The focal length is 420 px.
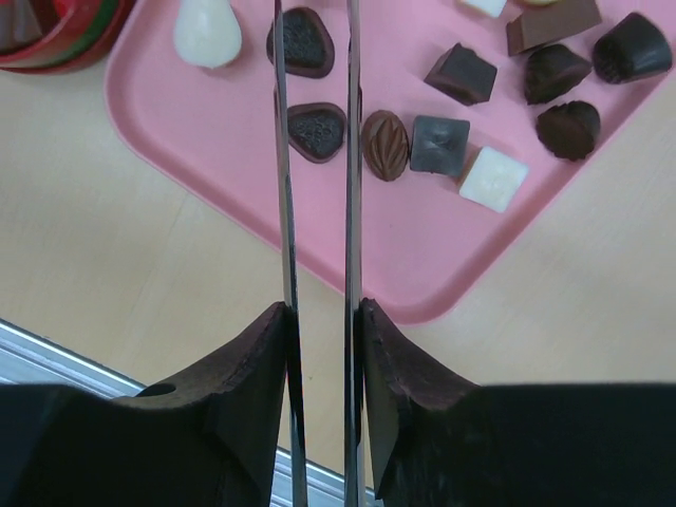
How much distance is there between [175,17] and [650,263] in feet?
0.953

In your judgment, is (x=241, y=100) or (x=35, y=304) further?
(x=35, y=304)

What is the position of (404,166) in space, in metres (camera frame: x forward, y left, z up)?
(0.210, -0.032, 0.045)

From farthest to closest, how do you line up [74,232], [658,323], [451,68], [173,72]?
[658,323] → [74,232] → [173,72] → [451,68]

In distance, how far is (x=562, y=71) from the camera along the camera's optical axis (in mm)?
186

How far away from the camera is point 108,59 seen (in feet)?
0.639

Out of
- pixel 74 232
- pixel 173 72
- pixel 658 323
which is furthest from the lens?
pixel 658 323

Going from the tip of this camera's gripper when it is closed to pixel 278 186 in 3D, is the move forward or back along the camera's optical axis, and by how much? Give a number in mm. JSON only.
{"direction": "forward", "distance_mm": 76}

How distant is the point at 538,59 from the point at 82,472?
0.221 metres

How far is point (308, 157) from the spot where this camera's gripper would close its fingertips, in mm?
94

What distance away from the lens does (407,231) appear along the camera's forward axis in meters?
0.234

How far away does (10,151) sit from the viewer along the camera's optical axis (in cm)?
22.0

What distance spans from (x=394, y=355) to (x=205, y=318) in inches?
7.40

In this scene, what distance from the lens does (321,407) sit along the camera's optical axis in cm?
27.9

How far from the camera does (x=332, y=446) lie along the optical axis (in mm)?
291

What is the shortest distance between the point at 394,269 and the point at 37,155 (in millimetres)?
204

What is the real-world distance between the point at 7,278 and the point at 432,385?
0.898 feet

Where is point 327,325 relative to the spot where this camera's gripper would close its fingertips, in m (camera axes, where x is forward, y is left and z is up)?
(0.108, 0.002, -0.023)

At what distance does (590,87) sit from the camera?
0.208 metres

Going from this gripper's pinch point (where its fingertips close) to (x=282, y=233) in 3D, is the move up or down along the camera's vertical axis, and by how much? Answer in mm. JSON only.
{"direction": "up", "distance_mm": 32}

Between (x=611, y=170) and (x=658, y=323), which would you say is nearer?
(x=611, y=170)

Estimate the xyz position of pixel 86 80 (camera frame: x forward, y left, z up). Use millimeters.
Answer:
(208, 128, 89)

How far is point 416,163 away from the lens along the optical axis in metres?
0.204

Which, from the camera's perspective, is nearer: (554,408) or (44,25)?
(554,408)

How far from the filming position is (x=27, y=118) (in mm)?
214

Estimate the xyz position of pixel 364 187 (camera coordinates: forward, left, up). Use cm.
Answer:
(22.6, -1.3, 3.7)

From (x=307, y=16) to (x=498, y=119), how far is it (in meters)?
0.106
